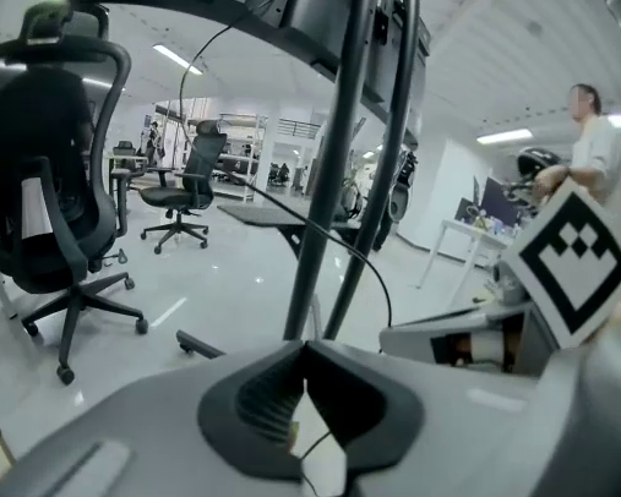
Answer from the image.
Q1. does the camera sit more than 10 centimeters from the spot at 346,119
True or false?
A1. True

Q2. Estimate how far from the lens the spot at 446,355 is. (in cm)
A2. 10.1 centimeters

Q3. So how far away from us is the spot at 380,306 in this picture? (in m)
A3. 1.306 meters

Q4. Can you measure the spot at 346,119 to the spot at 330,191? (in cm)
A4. 13.0 centimeters

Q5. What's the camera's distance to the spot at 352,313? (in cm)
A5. 115.6 centimeters

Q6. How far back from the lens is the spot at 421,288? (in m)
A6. 1.818 meters

